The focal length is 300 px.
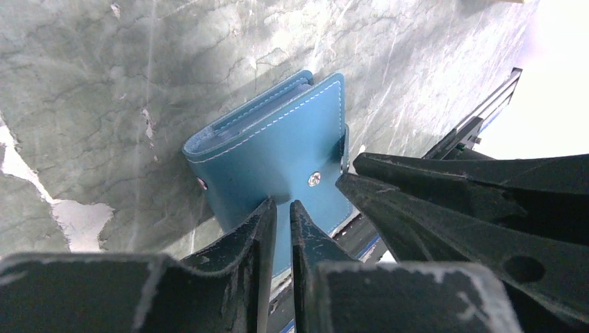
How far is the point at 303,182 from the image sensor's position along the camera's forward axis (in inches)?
6.06

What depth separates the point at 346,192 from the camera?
14.2 cm

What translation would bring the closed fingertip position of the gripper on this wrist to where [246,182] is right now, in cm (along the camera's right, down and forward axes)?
(-1.4, -1.2, -2.2)

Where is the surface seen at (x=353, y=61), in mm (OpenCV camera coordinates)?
(35, -62, 172)

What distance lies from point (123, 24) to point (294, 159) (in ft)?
0.272

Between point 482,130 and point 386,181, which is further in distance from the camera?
point 482,130

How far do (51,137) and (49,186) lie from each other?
0.016 meters

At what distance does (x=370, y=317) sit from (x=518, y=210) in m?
0.103

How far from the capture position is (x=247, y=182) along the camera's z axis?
128 millimetres

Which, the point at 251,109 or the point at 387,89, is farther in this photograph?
the point at 387,89

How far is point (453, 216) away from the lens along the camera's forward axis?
0.348 feet

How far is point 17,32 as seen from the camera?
0.073 m

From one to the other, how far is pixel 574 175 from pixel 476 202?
0.097 ft

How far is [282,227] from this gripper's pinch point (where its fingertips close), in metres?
0.018

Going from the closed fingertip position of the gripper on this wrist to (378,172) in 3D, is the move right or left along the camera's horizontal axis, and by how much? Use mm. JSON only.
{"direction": "right", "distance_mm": 46}

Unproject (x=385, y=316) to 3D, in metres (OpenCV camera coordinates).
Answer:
(0.009, 0.015, 0.031)

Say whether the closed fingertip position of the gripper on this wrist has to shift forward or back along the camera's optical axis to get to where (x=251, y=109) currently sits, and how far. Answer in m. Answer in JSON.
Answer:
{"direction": "back", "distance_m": 0.021}

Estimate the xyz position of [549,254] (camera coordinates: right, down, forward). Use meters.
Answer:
(0.071, 0.024, 0.082)

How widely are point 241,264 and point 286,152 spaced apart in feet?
0.232

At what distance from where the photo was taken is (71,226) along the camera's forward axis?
0.330ft

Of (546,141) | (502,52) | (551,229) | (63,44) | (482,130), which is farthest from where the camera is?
(546,141)

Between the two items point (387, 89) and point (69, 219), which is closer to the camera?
point (69, 219)

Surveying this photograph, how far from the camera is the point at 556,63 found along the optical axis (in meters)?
0.496

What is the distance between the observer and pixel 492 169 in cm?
11.1

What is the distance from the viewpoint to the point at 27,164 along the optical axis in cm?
8.5

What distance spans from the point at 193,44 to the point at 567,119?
66.4 cm

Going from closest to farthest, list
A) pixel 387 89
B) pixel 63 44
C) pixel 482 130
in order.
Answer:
pixel 63 44 → pixel 387 89 → pixel 482 130
